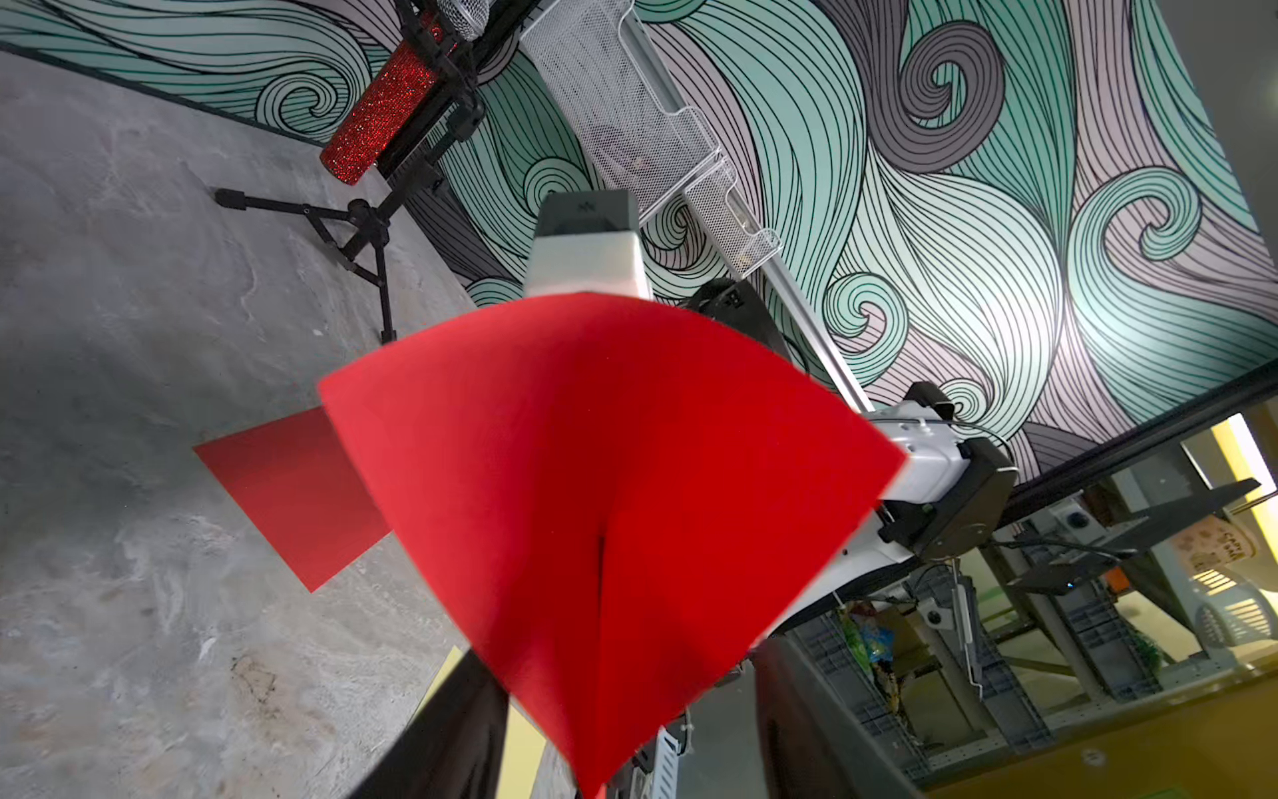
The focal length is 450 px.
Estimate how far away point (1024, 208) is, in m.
0.649
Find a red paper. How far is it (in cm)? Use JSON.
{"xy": [281, 467], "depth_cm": 34.1}
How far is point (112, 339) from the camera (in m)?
0.295
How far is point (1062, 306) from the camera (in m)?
0.676
